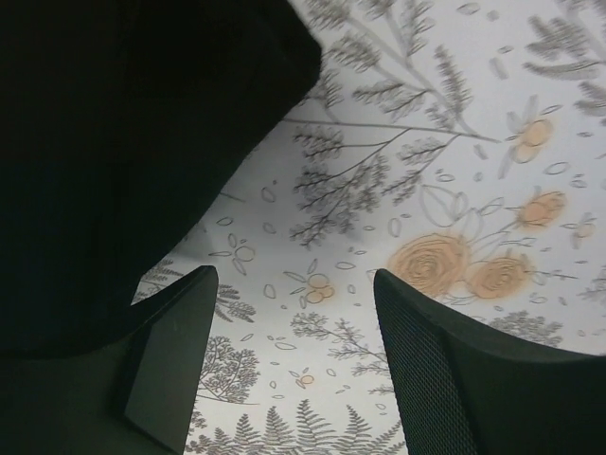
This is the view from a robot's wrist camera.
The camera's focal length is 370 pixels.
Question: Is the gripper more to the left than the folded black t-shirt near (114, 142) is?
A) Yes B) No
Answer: B

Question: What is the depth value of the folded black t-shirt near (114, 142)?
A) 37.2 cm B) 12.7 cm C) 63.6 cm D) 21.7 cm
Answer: B

